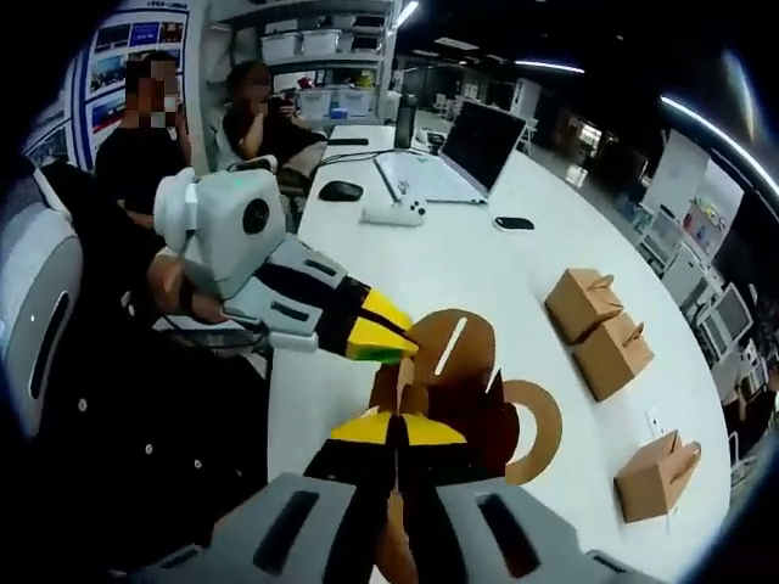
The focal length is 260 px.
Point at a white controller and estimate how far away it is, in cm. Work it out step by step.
Location: (407, 213)
Endpoints: (362, 208), (424, 213)
Size in pixels = sqrt((424 - 362)**2 + (213 - 208)**2) = 62 px
True size ~ 12.4 cm
Depth = focal length * true size / size in pixels = 260 * 12.4 / 62 = 52.0 cm
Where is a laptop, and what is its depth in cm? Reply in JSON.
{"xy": [464, 175], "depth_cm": 69.7}
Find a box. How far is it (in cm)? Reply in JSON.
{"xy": [582, 301], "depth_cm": 31.4}
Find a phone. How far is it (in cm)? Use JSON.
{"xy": [513, 224], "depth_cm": 55.7}
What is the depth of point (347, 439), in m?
0.081
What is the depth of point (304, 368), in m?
0.279
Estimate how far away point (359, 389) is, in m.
0.271
